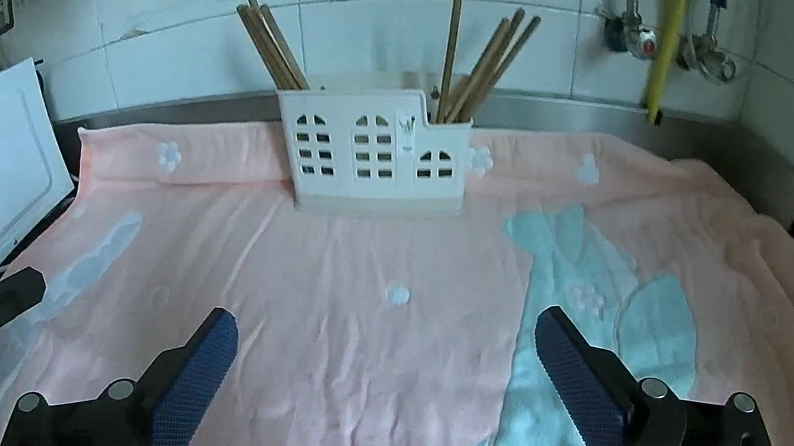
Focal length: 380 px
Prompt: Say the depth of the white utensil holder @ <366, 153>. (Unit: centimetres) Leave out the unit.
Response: 37.2

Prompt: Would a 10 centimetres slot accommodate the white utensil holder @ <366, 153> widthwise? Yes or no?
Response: no

